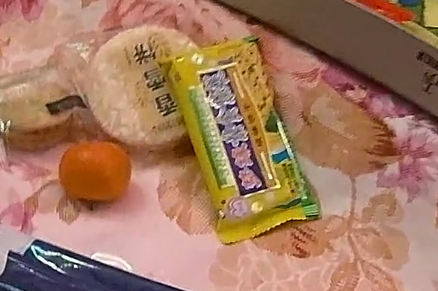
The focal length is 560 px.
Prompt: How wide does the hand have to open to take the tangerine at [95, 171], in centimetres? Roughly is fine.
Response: Roughly 4 centimetres.

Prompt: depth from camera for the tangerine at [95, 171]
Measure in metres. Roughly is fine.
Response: I'd estimate 0.26 metres.

